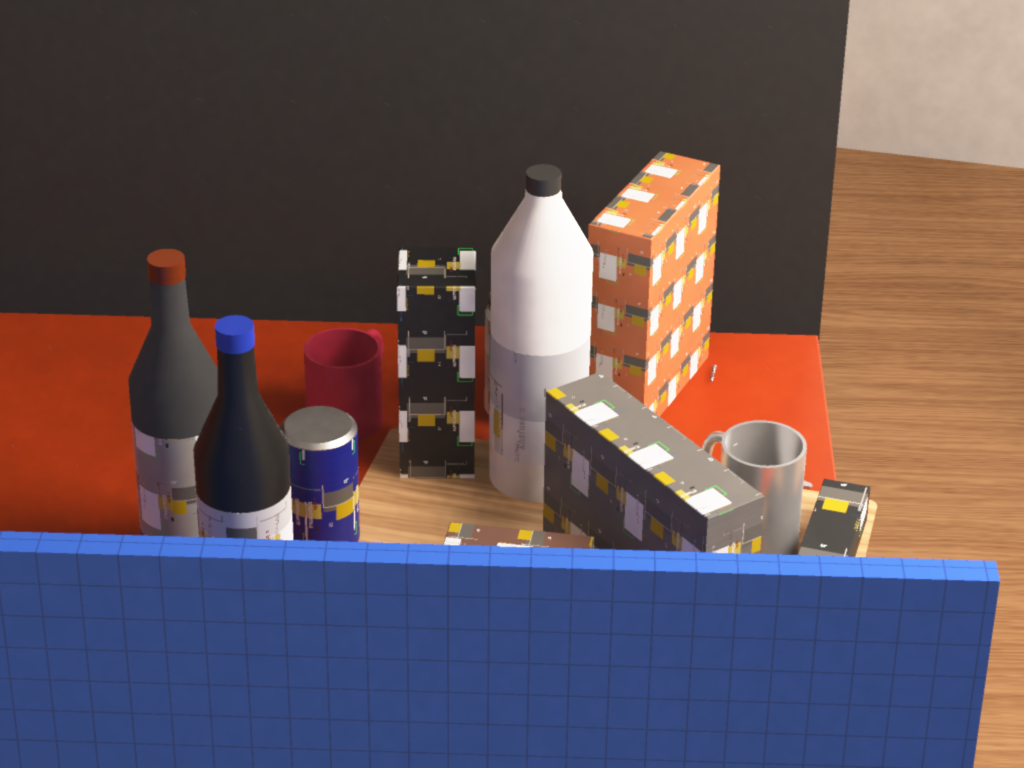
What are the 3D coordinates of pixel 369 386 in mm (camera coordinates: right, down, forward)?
(-132, 2, 2344)

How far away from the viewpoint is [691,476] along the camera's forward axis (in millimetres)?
2057

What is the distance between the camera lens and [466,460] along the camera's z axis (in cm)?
230.2

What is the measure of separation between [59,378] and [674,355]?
1.947 feet

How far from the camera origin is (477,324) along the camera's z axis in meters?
2.628

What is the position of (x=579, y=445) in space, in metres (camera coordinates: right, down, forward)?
(0.057, 0.052, 2.143)

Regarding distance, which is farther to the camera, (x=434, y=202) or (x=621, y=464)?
(x=434, y=202)

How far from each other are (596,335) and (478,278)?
0.289 m

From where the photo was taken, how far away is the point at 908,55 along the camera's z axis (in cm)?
469.1

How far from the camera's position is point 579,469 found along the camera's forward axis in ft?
7.071

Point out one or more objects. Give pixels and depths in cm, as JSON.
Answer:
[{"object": "box", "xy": [638, 478], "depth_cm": 207.9}]

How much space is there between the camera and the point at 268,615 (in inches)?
60.11

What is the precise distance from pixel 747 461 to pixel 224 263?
65.9 centimetres

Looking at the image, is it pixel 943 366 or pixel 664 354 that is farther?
pixel 943 366

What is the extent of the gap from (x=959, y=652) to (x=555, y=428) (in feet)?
2.284

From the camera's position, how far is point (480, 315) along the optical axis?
2622 millimetres

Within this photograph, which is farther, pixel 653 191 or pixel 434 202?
pixel 434 202

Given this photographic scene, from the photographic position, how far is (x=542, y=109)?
8.178 ft
